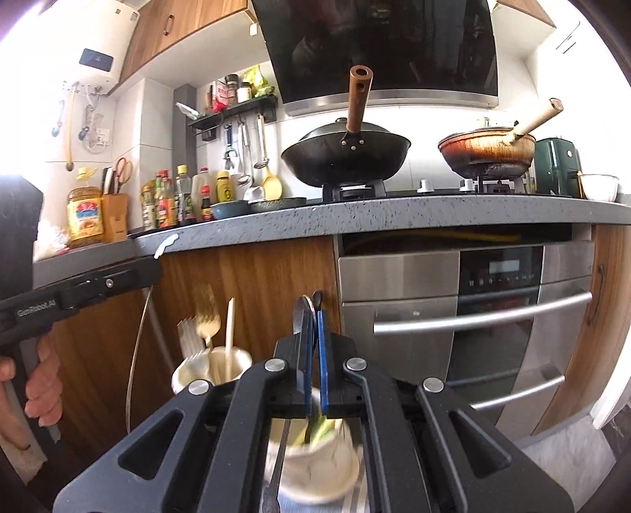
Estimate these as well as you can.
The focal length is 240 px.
- Find the black wok and give the pixel.
= (347, 158)
- Looking at this photo, what's the depth of the surface at (341, 439)? I need it in cm. A rough figure will do.
= 17
- Can you see a grey counter? Answer yes or no.
= Yes.
- Estimate, in the real 3D scene, the distance from the metal spoon at pixel (306, 306) to the surface at (193, 229). I need it in cm. A rough figure will do.
= 36
- what depth is the surface at (506, 204) at
I need it in cm. A rough figure will do.
= 27
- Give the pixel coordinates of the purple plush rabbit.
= Not in frame.
